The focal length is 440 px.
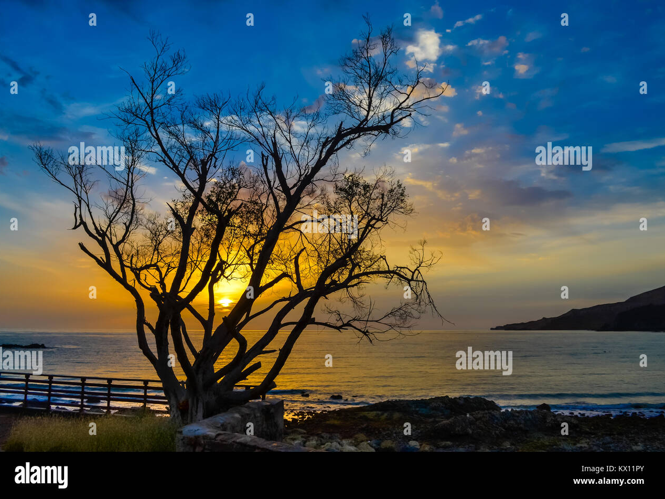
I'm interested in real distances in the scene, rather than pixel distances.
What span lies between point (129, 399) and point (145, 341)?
7.66m

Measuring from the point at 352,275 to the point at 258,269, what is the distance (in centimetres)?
289

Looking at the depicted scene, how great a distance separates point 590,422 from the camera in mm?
25755

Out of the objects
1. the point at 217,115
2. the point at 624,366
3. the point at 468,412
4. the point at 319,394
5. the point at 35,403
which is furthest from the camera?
the point at 624,366

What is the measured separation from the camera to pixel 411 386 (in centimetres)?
4835

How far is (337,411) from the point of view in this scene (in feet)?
95.1

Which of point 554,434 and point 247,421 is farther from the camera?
point 554,434

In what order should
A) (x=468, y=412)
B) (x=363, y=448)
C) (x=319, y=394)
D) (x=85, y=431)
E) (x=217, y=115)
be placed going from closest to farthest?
(x=85, y=431) < (x=217, y=115) < (x=363, y=448) < (x=468, y=412) < (x=319, y=394)

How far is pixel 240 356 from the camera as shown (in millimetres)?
12738

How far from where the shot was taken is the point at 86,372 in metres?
63.4

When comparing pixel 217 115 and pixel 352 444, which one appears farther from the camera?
pixel 352 444

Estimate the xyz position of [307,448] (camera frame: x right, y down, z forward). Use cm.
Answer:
(-40, 319, 698)

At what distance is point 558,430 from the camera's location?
2223 centimetres

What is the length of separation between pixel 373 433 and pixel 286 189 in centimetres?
1496

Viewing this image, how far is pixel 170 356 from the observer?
13190mm

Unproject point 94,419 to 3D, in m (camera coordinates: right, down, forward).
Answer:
(-7.27, 5.18, 13.24)

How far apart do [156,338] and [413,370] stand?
186 feet

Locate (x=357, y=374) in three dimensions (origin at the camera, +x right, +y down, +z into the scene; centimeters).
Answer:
(344, 1733, 6059)

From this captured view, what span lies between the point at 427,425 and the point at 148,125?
19.8 meters

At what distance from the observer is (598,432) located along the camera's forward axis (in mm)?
22807

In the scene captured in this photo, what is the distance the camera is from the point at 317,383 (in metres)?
50.5

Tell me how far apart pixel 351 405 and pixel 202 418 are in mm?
26341
